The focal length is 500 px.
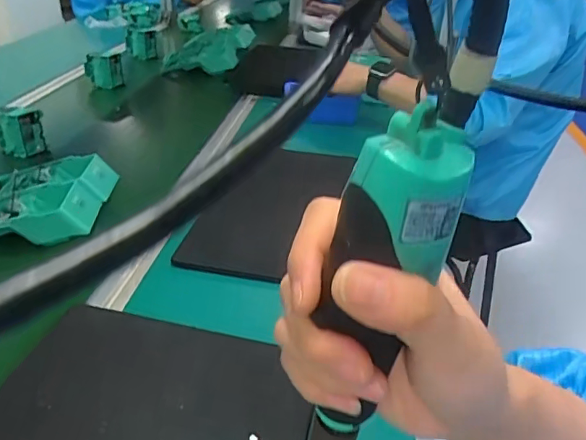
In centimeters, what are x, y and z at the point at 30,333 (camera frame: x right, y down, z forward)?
(-35.8, 15.4, 68.1)

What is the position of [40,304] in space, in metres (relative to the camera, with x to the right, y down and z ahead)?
(-0.347, 0.116, 0.687)

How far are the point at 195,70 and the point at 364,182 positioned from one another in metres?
1.120

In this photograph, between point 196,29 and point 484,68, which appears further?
point 196,29

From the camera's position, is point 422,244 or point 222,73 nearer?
point 422,244

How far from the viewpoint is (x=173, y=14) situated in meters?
1.573

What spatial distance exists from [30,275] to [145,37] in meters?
0.798

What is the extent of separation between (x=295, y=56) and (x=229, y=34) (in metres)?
0.246

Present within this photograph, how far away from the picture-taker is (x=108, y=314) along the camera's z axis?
0.470 meters

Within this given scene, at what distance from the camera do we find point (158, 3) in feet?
5.457

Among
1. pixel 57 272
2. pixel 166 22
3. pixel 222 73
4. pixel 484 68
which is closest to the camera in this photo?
pixel 484 68

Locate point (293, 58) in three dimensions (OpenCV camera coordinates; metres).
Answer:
(0.002, -0.399, 1.249)

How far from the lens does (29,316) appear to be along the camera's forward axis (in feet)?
2.223

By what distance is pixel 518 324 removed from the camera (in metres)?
2.260

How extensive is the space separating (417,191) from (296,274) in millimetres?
58

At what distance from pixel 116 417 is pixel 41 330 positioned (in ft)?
1.231

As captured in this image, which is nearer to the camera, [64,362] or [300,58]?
[64,362]

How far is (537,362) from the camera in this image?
1.086 ft

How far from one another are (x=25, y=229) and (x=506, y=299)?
2060 millimetres

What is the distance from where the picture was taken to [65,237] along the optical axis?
605 millimetres

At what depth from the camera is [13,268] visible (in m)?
0.647

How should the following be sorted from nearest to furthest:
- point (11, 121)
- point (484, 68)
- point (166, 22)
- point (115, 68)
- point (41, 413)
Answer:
point (484, 68)
point (41, 413)
point (11, 121)
point (115, 68)
point (166, 22)

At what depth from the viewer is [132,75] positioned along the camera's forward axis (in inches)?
50.18
